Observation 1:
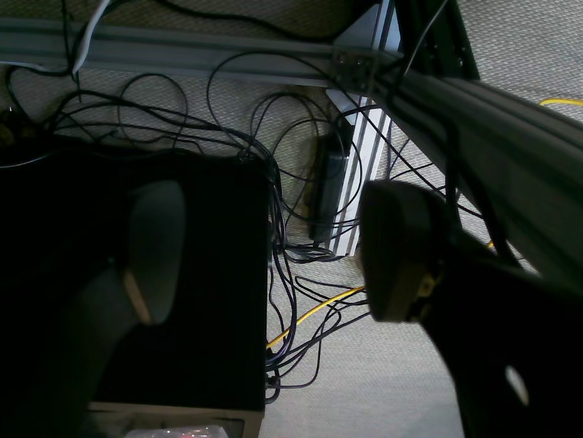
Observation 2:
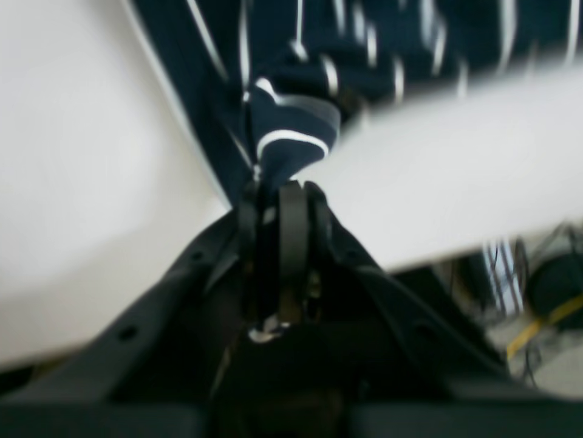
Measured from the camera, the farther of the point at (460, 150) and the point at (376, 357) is the point at (460, 150).
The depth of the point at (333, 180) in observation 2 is 17.2 centimeters.
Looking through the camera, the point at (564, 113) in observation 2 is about 15.3 centimeters away.
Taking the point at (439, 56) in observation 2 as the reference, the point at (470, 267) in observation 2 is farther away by 76.5 centimeters.
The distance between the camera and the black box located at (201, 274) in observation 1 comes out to 37.8 centimeters.
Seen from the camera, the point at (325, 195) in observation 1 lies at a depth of 67.5 centimeters.
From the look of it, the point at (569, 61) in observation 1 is 67.9 centimeters from the camera.
